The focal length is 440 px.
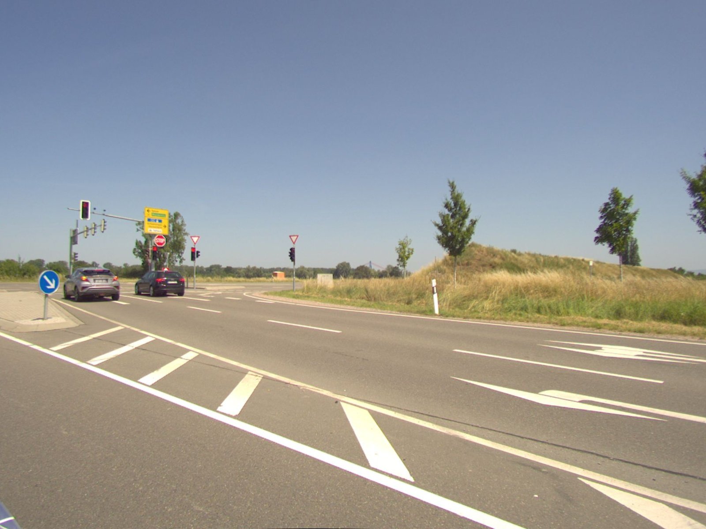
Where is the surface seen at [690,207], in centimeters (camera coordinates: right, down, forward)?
(1106, -181, 1541)

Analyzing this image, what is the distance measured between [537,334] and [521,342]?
1.25m

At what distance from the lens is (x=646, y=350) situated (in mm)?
7904

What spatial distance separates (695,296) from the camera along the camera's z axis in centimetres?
1292

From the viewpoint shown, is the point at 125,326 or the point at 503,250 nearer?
the point at 125,326

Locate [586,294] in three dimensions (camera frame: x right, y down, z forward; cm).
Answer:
(784, 98, 1554)

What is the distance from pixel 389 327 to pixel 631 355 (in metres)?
5.13

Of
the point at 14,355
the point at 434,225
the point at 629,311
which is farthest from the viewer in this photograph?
the point at 434,225

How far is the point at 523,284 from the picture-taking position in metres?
17.9

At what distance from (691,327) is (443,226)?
12.2 metres

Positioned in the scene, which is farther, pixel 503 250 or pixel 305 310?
pixel 503 250

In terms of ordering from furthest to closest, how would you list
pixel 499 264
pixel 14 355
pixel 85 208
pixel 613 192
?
1. pixel 499 264
2. pixel 85 208
3. pixel 613 192
4. pixel 14 355

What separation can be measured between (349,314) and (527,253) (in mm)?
61497

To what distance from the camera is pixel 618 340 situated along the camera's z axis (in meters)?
9.05

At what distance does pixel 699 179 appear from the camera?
15035mm

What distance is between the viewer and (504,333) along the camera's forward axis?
10023 mm

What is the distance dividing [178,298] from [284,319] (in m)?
12.7

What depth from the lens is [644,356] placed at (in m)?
7.45

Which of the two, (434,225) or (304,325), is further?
(434,225)

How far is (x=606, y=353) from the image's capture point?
7.72 metres

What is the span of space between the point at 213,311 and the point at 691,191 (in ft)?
54.8

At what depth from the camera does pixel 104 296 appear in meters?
19.1

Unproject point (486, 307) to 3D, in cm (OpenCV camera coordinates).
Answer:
(477, 149, 1622)
